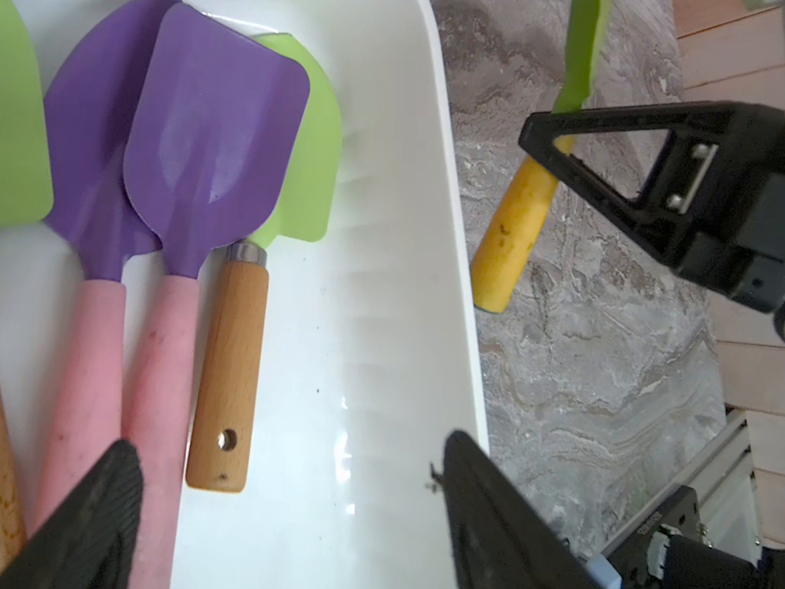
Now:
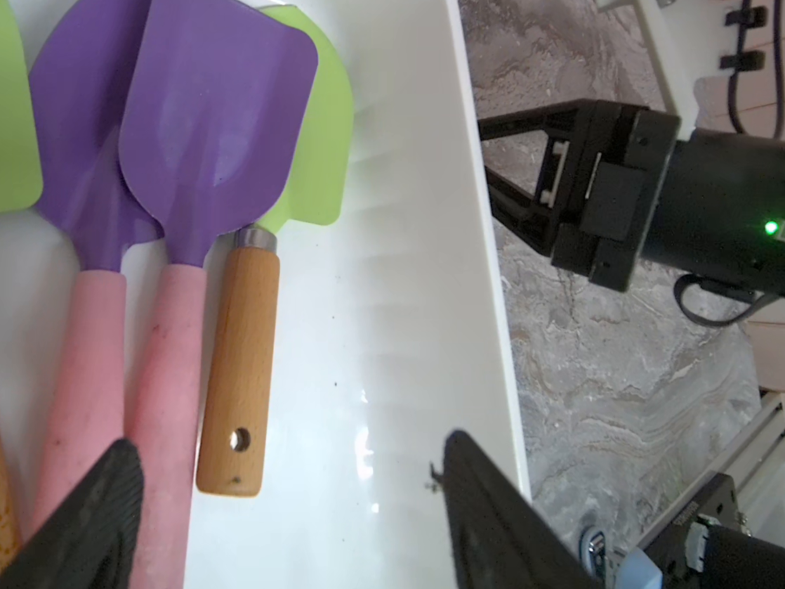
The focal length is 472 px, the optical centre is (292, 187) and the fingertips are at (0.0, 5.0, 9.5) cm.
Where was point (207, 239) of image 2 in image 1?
[202, 252]
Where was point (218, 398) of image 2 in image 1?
[207, 401]
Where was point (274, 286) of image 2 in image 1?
[262, 298]
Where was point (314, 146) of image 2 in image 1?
[305, 167]
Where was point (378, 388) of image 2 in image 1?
[357, 395]
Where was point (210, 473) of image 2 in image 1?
[199, 470]
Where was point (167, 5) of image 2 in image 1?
[172, 36]
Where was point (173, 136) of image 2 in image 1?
[173, 156]
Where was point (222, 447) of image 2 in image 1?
[211, 446]
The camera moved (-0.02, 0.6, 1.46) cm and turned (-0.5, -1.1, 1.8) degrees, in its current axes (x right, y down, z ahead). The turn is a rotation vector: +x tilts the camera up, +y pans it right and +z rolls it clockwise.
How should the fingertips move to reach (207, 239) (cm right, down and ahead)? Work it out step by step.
Match in image 1: (202, 252)
Lens distortion: small
Without the rotation = (202, 252) rotated by (0.5, 1.1, -1.8) degrees = (213, 250)
Parallax in y = 250 - 239 = 11 px
Pixels from centre = 250 - 187 = 63 px
Depth = (focal length × move down - pixels from centre × move ahead) / parallax = (472 × 0.6 - 63 × 1.46) / 11 = (283.2 - 91.98) / 11 = 191.22 / 11 = 17.4 cm
Right of the camera = (x - centre x) × depth / focal length = (207 - 292) × 17.4 / 472 = -3.1 cm
Down from the camera = (y - centre y) × depth / focal length = (239 - 187) × 17.4 / 472 = 1.9 cm
Offset = (right, down, depth) - fingertips = (-3.1, 1.9, 17.4) - (0.0, 5.0, 9.5) = (-3.1, -3.1, 7.9) cm
Between the fingers? no
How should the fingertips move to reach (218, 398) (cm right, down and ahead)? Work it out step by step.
Match in image 1: (207, 401)
Lens distortion: small
Without the rotation = (207, 401) rotated by (0.5, 1.1, -1.8) degrees = (223, 398)
Parallax in x = 223 - 218 = 5 px, too small to triangulate
Depth ≈ 16.4 cm
Right of the camera ≈ -2.6 cm
Down from the camera ≈ 6.9 cm
Offset = (right, down, depth) - fingertips = (-2.6, 6.9, 16.4) - (0.0, 5.0, 9.5) = (-2.6, 1.9, 6.9) cm
Between the fingers? no
